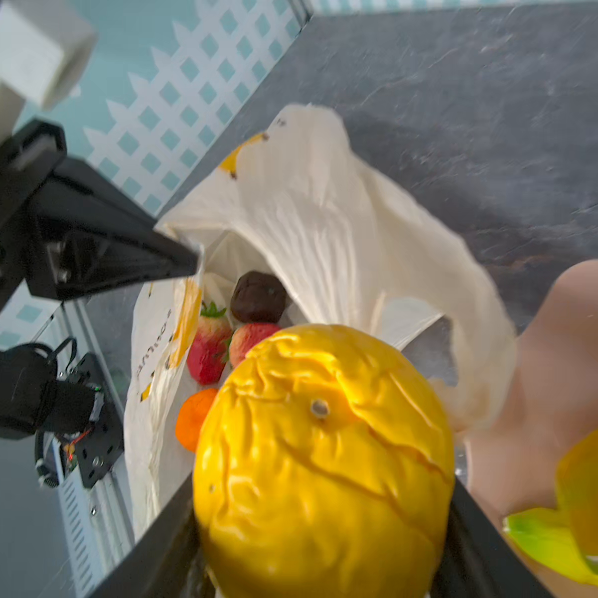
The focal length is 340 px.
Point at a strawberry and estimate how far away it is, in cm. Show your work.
Position in the image: (209, 347)
Edges: (200, 383), (221, 308)
Size in the image = sqrt((221 - 200)^2 + (383 - 308)^2) = 78 px
Actual size: about 8.5 cm
Depth = focal length * actual size / size in the image = 340 * 8.5 / 78 = 37.1 cm
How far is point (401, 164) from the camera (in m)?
0.42
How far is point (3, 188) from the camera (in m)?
0.16
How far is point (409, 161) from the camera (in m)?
0.42
